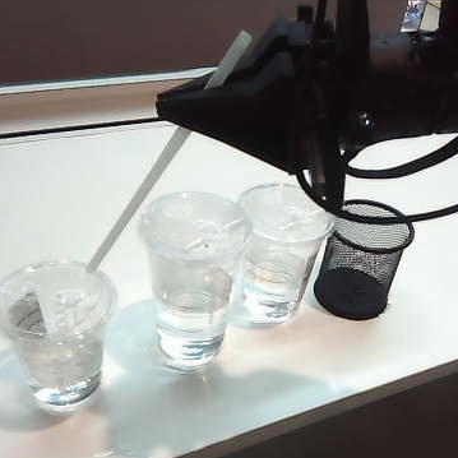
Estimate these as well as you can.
With an aperture of 4.8 centimeters, is the gripper too narrow for the cup? Answer: yes
left or right: which way does the cup go to reach the straw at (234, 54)? Answer: right
Which way, up or down in the image, would the cup have to slide to end up at the straw? Answer: up
